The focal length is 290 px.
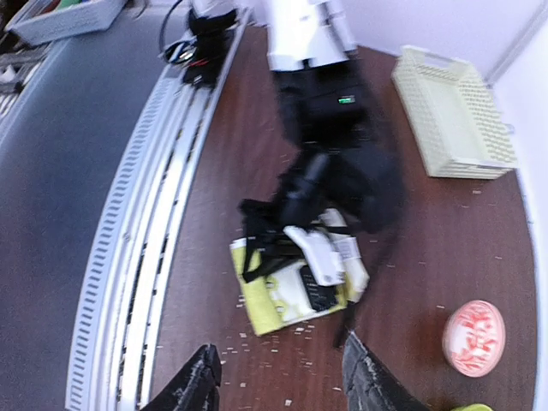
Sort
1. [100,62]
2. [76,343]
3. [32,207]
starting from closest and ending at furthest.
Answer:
[76,343] → [32,207] → [100,62]

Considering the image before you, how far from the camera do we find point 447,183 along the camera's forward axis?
478 millimetres

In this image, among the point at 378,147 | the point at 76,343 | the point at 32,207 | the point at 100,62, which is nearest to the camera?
the point at 378,147

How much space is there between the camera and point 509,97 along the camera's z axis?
23.42 inches

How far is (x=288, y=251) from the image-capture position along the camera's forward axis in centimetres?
32.6

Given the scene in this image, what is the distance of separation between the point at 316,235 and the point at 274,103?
297 mm

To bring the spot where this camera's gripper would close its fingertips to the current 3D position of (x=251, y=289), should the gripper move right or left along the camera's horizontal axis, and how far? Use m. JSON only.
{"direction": "left", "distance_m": 0.036}

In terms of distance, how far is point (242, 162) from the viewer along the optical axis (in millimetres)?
448

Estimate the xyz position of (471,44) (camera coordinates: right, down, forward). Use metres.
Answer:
(0.540, -0.447, 0.602)

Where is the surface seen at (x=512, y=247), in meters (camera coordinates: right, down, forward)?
(0.466, 0.086, 0.443)

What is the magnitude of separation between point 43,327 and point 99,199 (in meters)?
0.222

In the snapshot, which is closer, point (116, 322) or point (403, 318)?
point (116, 322)

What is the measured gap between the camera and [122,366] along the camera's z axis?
0.310 metres

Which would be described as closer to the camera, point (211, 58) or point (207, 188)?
point (207, 188)

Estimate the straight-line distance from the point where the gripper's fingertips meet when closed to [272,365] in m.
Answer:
0.291

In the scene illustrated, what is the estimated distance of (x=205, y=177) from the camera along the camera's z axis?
0.432 metres

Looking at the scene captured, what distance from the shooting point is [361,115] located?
260 millimetres

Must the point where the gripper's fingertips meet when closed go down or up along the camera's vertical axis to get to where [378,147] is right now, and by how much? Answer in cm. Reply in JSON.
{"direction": "up", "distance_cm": 10.4}

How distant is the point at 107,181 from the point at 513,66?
1.014 m

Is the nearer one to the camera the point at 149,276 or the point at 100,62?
the point at 149,276

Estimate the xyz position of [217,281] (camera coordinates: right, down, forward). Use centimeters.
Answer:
(-8.2, 10.3, 37.4)

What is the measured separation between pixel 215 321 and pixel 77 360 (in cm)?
21.7

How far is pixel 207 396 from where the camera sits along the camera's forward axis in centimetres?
7.2

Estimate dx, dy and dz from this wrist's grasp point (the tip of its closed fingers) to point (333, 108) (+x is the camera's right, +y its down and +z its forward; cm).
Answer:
(4.8, -14.0, 15.5)

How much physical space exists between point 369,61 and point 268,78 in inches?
9.80

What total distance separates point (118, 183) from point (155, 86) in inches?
8.27

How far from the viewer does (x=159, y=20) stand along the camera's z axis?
58.5 cm
